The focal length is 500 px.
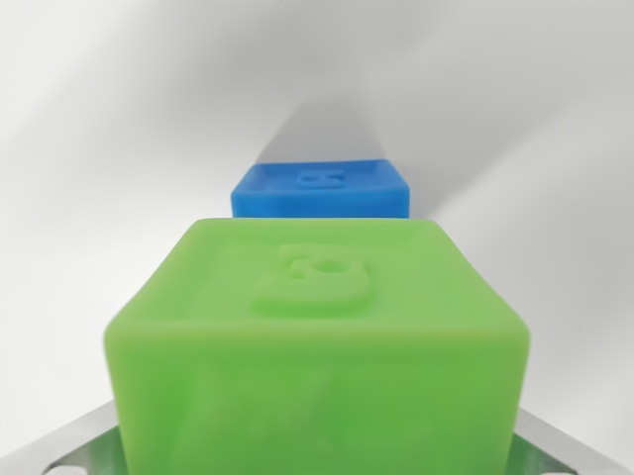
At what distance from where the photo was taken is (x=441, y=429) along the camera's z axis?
78 mm

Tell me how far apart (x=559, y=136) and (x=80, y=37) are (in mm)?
180

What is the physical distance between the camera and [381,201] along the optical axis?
0.149 meters

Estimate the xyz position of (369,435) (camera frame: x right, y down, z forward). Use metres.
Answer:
(0.007, 0.030, 0.078)

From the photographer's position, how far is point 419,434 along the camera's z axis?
0.257 feet

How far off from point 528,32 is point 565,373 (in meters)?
0.144

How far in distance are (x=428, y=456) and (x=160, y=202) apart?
154 millimetres

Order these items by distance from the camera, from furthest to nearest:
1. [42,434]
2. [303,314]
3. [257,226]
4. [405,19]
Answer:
1. [42,434]
2. [405,19]
3. [257,226]
4. [303,314]

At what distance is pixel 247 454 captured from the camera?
7.8 centimetres

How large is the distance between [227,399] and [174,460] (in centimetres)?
1.5

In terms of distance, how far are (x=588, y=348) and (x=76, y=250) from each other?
221mm

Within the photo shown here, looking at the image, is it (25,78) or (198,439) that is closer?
(198,439)

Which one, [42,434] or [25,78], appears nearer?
[25,78]

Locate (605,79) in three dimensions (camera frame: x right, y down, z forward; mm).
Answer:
(103, -58, 185)

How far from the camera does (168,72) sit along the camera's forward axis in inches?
7.32

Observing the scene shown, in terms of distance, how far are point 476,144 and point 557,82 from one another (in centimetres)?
3.5

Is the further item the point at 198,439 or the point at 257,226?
the point at 257,226

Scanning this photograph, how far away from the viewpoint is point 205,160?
196mm

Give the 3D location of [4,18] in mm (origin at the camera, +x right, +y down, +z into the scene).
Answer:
(-115, -79, 181)

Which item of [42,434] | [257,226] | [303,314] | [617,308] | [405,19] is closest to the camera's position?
[303,314]

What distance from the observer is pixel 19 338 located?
220 millimetres

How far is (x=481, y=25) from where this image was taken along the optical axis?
0.180 m

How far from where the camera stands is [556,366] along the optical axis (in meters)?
0.222
